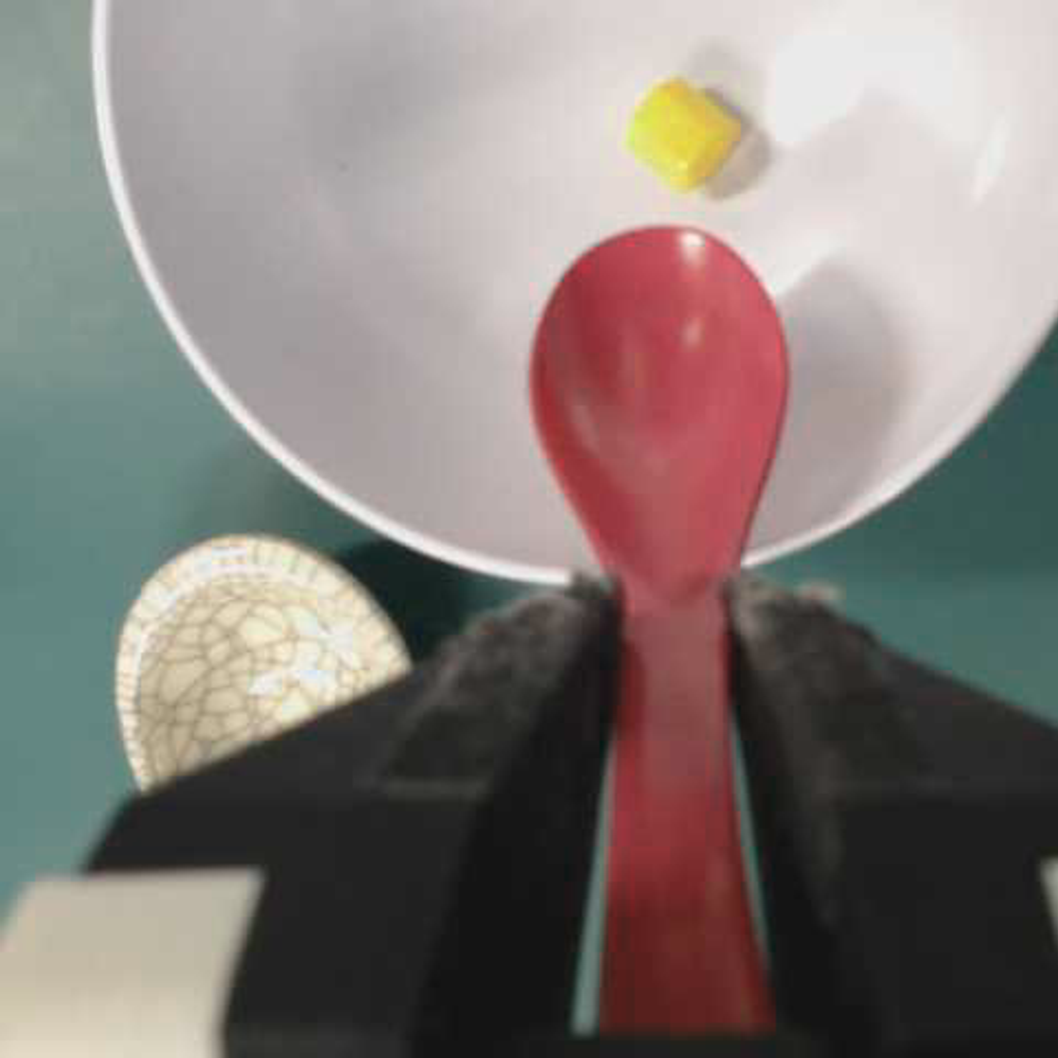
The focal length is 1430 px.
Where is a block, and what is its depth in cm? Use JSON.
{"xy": [682, 133], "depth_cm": 24.3}
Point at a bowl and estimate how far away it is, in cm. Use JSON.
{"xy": [333, 329], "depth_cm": 24.1}
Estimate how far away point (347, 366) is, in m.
0.238
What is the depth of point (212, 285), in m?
0.227
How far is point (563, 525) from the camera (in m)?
0.226
